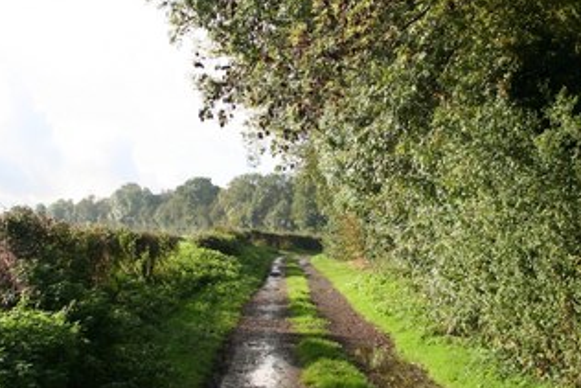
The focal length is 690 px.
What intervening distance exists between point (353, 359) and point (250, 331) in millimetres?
4992

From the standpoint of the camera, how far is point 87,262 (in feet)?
54.6

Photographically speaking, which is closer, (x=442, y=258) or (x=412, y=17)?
(x=412, y=17)

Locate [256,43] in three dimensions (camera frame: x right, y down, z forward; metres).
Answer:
(-0.90, -3.99, 18.63)

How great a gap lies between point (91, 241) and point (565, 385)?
12.4 metres

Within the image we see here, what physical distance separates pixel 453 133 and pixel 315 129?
7037mm

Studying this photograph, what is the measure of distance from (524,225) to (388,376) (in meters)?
4.80

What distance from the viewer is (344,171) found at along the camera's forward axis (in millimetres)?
20763

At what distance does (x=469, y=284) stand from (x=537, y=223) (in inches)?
118

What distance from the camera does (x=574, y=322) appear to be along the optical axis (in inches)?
419

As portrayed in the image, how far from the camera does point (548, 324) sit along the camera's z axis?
1116 cm

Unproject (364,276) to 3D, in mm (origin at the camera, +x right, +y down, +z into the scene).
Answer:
(3549, 3954, 32904)

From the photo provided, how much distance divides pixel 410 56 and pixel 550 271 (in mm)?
5713

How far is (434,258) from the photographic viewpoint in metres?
15.8

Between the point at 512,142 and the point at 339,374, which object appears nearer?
the point at 512,142

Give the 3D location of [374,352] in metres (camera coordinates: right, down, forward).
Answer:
(2.06, 3.89, 16.91)

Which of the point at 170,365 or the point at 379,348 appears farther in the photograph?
the point at 379,348

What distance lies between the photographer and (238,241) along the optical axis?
195ft

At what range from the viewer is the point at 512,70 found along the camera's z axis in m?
13.6

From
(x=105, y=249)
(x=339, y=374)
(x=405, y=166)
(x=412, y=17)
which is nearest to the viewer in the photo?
(x=412, y=17)

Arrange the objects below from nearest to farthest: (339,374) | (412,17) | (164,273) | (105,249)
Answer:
(412,17)
(339,374)
(105,249)
(164,273)

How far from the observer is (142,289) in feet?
69.2

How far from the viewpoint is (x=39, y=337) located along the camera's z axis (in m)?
10.3
